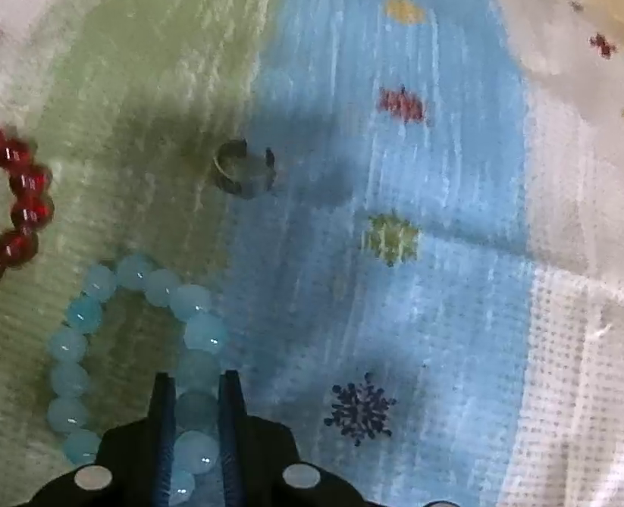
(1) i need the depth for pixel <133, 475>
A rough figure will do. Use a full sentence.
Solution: The camera sees pixel <133, 475> at a depth of 7 cm.
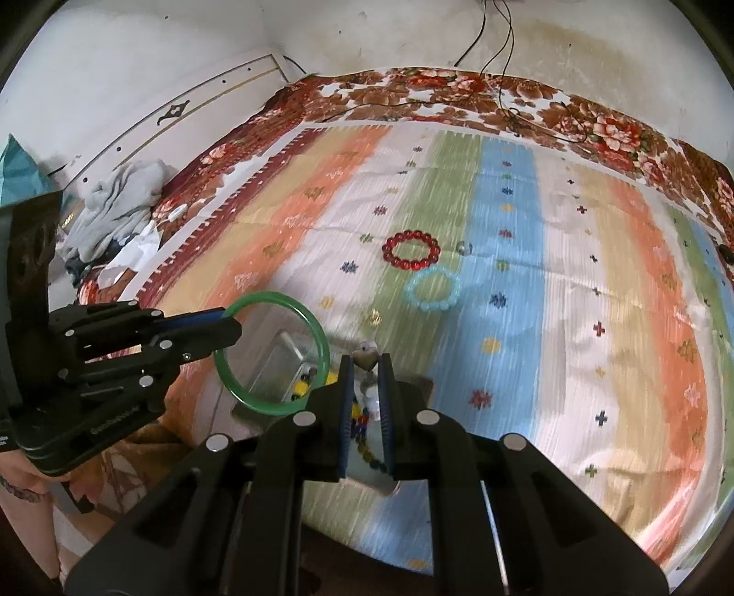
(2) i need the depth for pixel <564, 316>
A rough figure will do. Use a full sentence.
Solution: The camera sees pixel <564, 316> at a depth of 28 cm.
